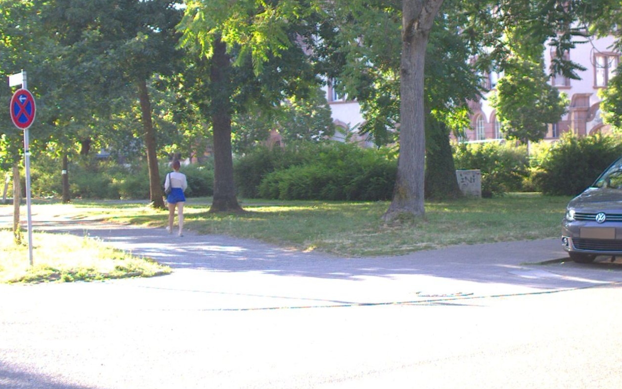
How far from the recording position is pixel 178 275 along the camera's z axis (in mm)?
24070

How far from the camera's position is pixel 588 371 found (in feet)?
39.0

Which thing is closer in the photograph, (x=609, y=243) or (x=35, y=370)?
(x=35, y=370)

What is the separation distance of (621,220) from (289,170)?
42001 mm

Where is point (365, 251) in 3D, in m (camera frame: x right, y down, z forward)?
(0.85, 0.88, 26.11)

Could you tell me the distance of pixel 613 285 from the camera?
20.3 meters

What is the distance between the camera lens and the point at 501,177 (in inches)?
2225

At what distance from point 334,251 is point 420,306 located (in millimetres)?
8946

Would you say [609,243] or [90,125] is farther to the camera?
[90,125]

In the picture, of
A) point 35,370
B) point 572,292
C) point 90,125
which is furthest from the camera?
point 90,125

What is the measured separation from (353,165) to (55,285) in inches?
1449

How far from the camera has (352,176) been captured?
59157 millimetres

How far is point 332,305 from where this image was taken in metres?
19.1

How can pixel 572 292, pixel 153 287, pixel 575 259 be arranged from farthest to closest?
pixel 575 259 > pixel 153 287 > pixel 572 292

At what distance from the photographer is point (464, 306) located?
17539 millimetres

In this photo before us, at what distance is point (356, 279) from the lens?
21.8m

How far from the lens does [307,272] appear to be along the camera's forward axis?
76.5 feet

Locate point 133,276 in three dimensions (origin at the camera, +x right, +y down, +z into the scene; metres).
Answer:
(-2.54, 1.17, 24.08)

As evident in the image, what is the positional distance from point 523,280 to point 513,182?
116ft

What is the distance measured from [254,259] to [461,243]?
324cm

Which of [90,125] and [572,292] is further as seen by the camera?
[90,125]

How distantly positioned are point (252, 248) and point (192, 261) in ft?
8.97

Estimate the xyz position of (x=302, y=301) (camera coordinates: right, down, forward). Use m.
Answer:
(-0.09, 1.23, 19.57)
